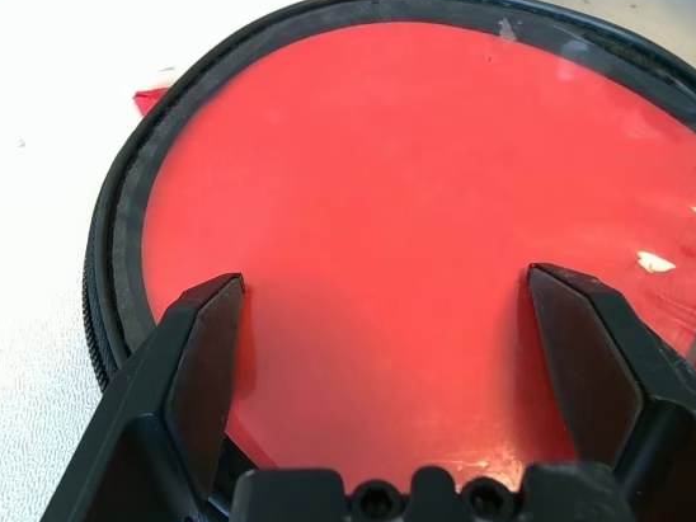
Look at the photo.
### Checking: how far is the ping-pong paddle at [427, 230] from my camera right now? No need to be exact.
5in or so.

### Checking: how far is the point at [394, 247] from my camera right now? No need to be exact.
5in or so.

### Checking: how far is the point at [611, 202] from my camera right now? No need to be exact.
5in or so.

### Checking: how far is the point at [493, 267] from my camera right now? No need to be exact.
5in or so.

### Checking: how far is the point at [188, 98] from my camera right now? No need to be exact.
6in or so.

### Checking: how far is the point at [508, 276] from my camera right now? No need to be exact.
5in or so.

